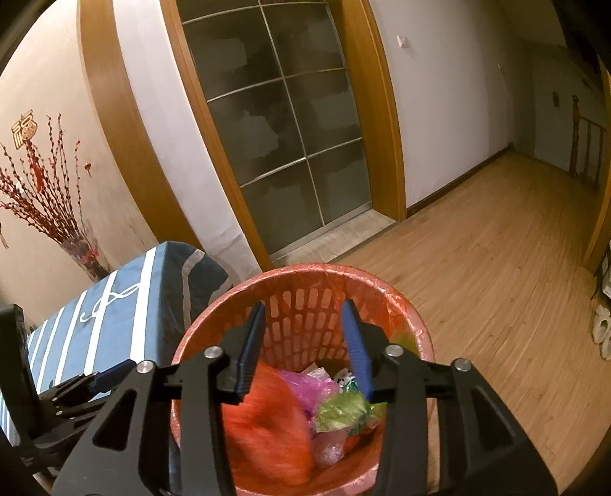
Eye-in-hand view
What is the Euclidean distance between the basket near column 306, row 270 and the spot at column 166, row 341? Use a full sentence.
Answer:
The actual distance between the basket near column 306, row 270 and the spot at column 166, row 341 is close to 22.0 cm.
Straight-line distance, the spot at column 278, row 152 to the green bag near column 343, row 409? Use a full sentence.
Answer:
A straight line from the spot at column 278, row 152 to the green bag near column 343, row 409 would be 127.8 cm long.
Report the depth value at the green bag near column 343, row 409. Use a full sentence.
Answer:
The camera's distance to the green bag near column 343, row 409 comes out to 27.3 cm.
